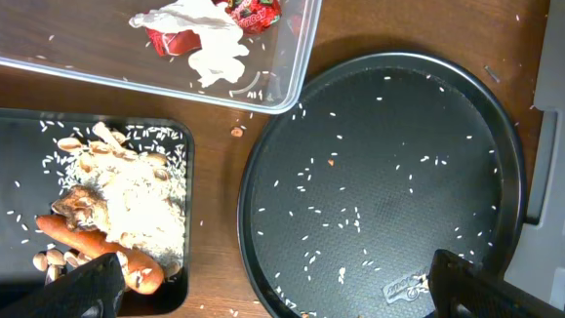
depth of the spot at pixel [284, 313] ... 36.1 cm.
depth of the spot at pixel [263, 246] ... 35.2 cm.
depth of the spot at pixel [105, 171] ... 30.5 cm.
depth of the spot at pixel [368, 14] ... 35.6 cm.
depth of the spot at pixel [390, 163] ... 37.5 cm.
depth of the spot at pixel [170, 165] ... 32.1 cm.
